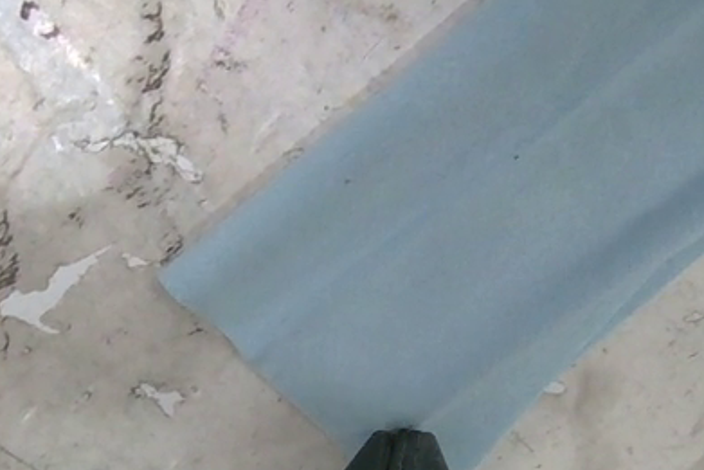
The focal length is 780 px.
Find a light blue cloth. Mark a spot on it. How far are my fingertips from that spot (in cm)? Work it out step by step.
Where the fingertips would meet: pixel (396, 449), depth ≈ 14.9 cm
Light blue cloth: pixel (620, 107), depth ≈ 13.5 cm
Ahead = object depth - fingertip depth = 13.5 - 14.9 = -1.4 cm
Right of the fingertips ≈ 4.0 cm
Down from the fingertips ≈ -6.1 cm
Total distance = √(ahead² + right² + down²) = √((-1.4)² + 4.0² + (-6.1)²) = 7.4 cm
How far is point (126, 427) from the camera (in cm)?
14.1
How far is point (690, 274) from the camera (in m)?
0.152
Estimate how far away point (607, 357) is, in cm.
15.5
